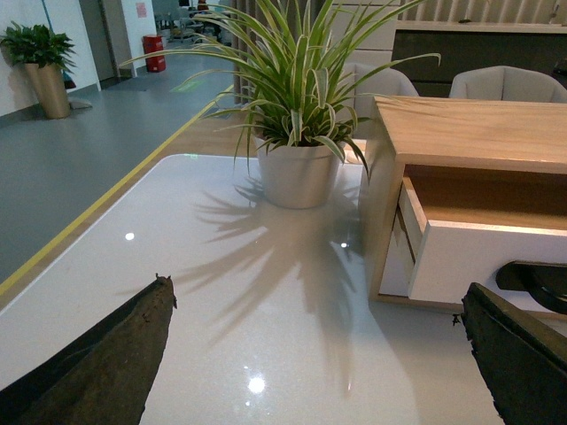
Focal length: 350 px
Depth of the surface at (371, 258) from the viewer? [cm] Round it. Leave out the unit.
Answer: 46
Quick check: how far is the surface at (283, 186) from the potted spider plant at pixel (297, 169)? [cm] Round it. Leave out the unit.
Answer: 5
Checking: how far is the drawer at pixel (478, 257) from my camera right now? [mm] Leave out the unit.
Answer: 280
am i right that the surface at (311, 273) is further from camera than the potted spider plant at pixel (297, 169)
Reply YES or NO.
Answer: NO
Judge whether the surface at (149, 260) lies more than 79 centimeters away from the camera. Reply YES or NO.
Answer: NO
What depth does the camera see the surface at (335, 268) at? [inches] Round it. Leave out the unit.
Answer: 21
